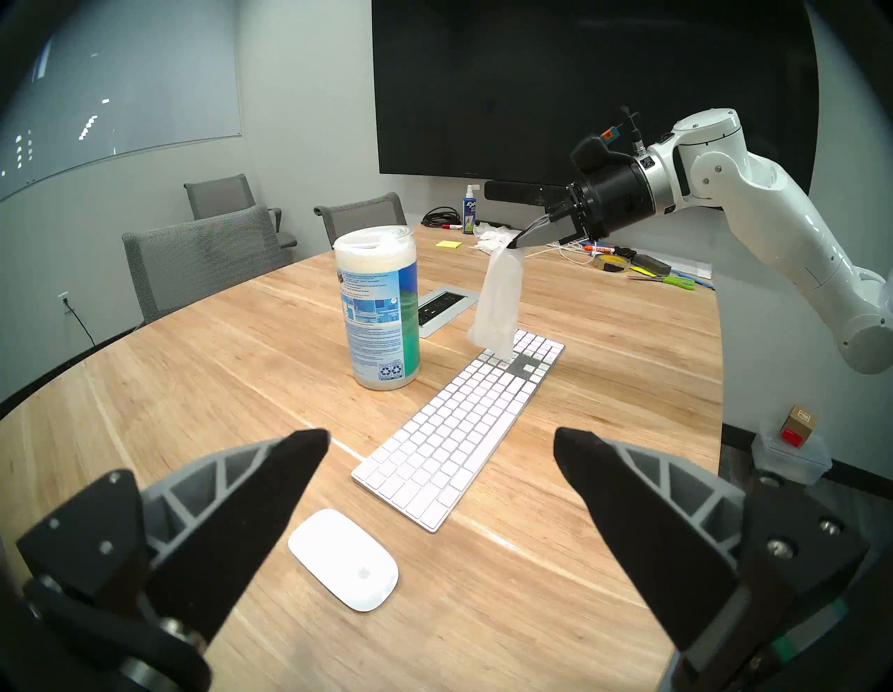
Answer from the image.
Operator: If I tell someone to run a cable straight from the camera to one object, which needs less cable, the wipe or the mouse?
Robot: The mouse
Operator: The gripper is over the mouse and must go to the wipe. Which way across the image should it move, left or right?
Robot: Right
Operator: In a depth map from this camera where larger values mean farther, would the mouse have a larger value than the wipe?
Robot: No
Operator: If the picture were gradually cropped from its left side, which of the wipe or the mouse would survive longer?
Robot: The wipe
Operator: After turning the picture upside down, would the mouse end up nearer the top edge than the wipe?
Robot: Yes
